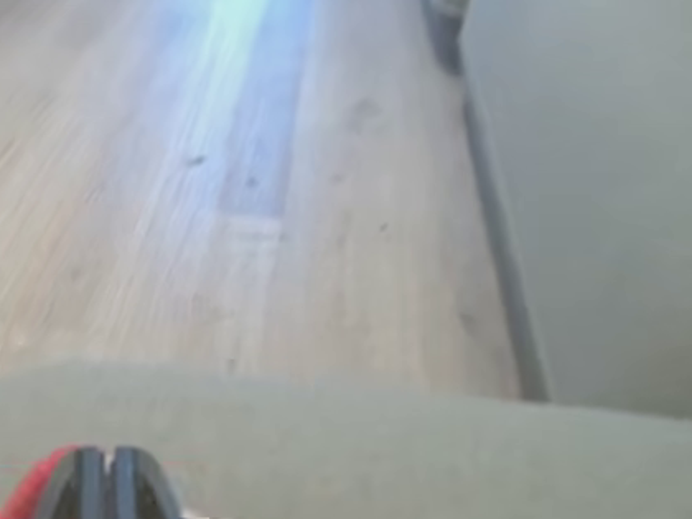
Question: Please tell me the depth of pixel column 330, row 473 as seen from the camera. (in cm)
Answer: It's 32.9 cm away.

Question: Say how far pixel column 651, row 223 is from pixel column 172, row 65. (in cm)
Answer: They're about 115.7 cm apart.

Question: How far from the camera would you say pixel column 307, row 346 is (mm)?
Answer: Depth: 992 mm.

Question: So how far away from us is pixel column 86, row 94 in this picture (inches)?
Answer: That's 58.9 in.

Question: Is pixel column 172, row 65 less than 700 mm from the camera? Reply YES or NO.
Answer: NO

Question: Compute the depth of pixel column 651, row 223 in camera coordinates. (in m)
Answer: About 0.716 m.

